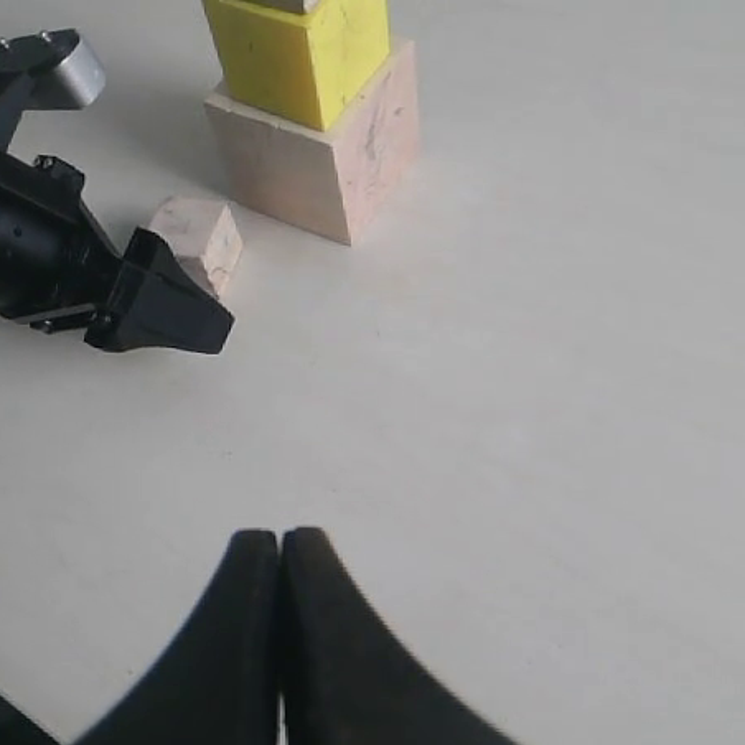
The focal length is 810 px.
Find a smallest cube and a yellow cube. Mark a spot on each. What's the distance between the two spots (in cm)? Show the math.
Smallest cube: at (200, 231), depth ≈ 43.3 cm
Yellow cube: at (295, 66), depth ≈ 36.4 cm
Difference in the image plane ≈ 7.9 cm
Depth difference = 43.3 - 36.4 = 6.9 cm
Distance = √(difference in the image plane² + depth difference²) = √(7.9² + 6.9²) = 10.5 cm
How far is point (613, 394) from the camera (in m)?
0.379
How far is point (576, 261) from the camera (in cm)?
41.9
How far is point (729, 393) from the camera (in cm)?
36.8
